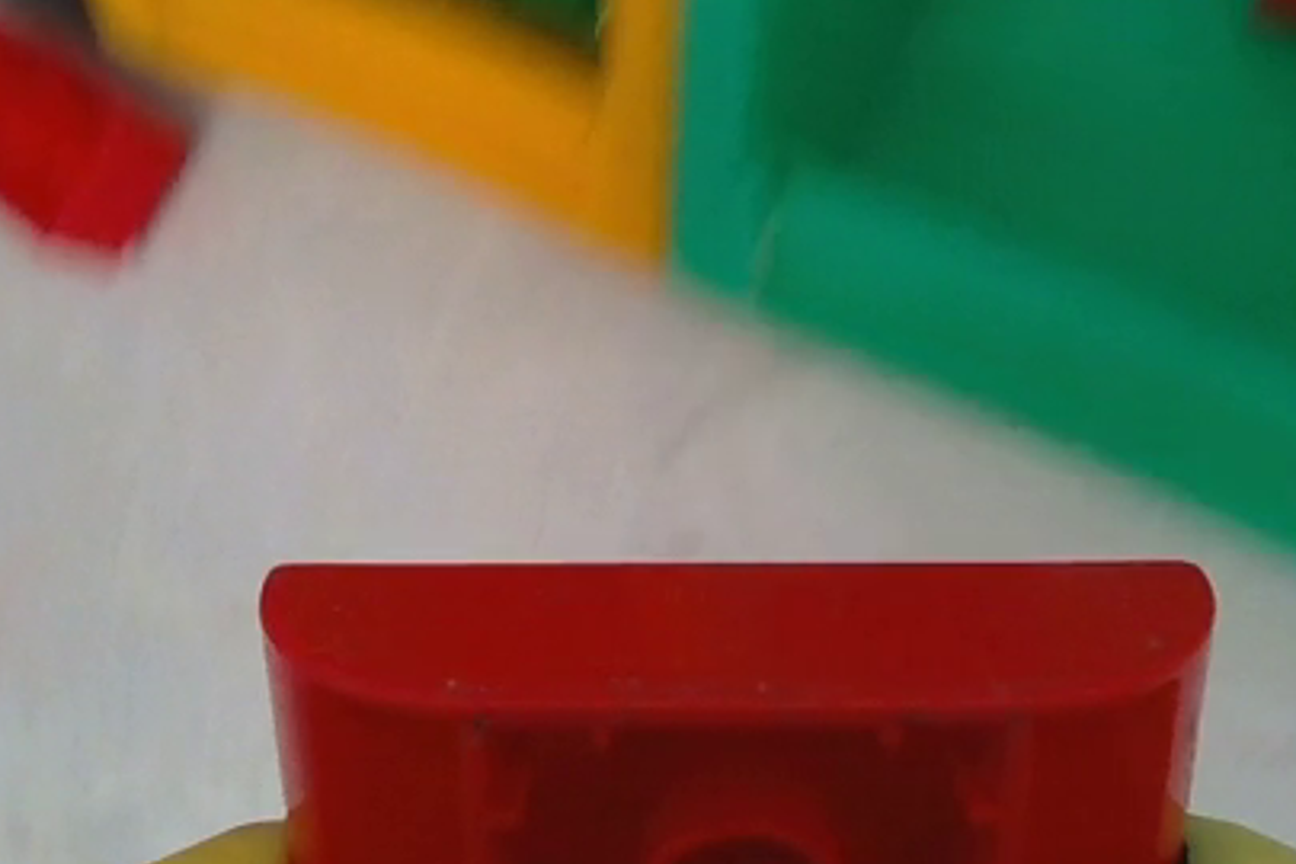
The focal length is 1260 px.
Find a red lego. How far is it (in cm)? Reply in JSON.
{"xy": [683, 849], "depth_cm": 7.5}
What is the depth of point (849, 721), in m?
0.071
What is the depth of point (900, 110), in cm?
21.7
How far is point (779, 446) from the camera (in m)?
0.223
